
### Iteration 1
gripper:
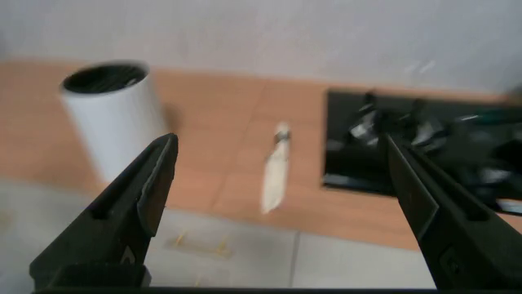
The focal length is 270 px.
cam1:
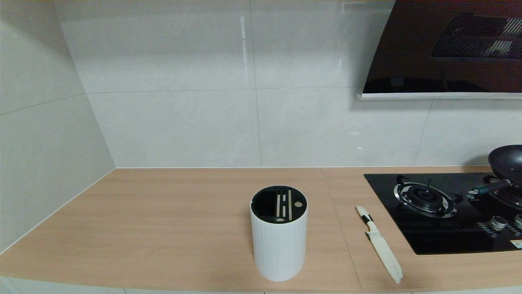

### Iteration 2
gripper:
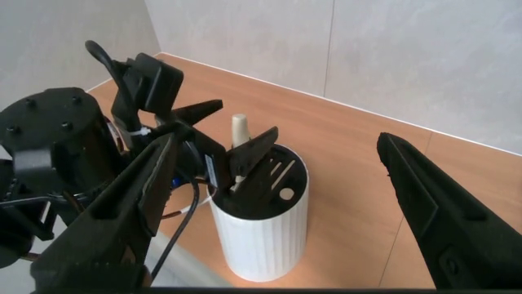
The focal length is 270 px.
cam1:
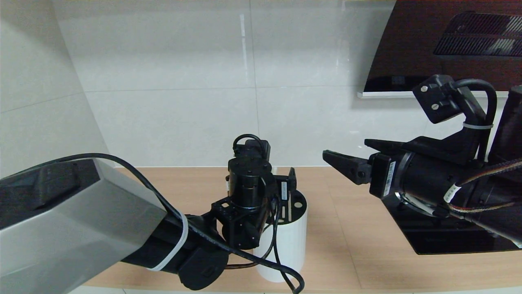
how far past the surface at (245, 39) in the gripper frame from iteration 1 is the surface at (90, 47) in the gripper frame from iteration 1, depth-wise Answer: about 0.135 m
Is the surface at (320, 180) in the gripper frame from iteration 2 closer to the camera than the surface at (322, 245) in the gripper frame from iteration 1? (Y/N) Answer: N
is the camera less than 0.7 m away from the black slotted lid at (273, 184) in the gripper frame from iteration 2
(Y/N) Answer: Y
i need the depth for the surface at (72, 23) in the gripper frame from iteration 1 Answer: about 0.908 m
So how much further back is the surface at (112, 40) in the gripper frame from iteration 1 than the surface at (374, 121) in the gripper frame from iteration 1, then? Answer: about 0.330 m
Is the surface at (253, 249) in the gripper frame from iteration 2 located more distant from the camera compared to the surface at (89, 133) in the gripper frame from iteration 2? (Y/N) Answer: Y
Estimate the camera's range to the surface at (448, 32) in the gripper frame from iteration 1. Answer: about 0.697 m
